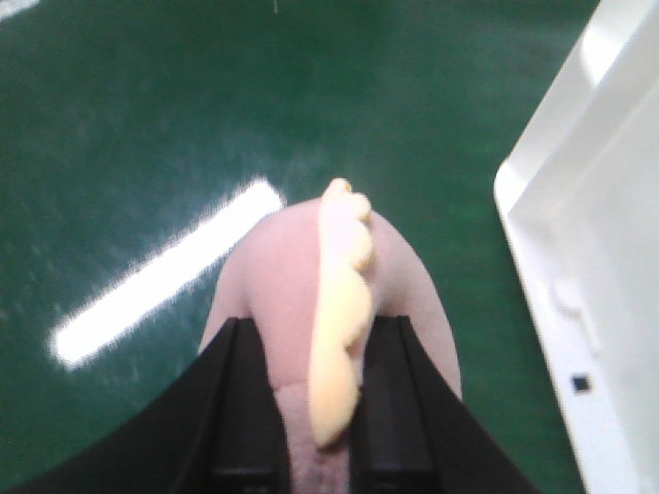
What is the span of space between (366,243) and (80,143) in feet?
0.644

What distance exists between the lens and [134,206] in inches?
9.26

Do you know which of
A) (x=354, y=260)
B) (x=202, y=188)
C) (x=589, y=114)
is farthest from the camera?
(x=202, y=188)

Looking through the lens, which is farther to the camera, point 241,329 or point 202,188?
point 202,188

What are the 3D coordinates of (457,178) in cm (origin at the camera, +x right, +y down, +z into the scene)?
(6.8, -2.3, 24.9)

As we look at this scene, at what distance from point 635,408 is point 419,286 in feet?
0.356

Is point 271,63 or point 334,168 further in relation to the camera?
point 271,63

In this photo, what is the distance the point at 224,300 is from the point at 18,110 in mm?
201

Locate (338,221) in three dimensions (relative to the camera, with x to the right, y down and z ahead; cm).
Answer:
(0.4, -0.1, 11.3)

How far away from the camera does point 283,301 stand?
0.342 ft

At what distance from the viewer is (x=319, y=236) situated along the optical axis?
11.1 cm

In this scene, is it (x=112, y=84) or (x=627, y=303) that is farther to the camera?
(x=112, y=84)

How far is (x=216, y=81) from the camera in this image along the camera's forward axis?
0.906 ft

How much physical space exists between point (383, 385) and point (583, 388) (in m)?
0.137

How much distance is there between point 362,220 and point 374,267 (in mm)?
12

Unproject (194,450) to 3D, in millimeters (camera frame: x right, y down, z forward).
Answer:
(-16, 30, 68)

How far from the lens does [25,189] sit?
236 mm

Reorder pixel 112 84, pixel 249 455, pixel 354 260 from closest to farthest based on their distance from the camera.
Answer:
pixel 249 455 → pixel 354 260 → pixel 112 84

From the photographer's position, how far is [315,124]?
26.4cm

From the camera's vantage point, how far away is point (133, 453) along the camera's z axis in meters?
0.068

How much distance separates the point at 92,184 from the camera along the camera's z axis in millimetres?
240

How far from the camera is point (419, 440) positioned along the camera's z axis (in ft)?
0.253

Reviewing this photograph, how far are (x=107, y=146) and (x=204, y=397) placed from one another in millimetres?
201
